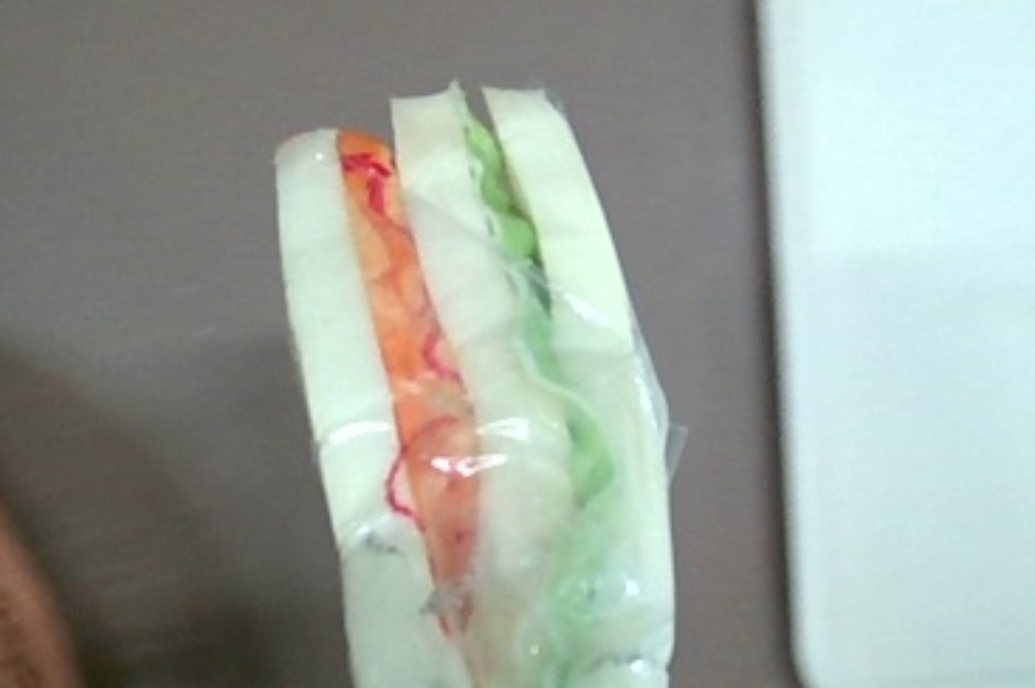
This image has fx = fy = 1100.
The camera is 341 mm above the table.
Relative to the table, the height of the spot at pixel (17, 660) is 58 mm.
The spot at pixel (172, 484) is 0 mm above the table.
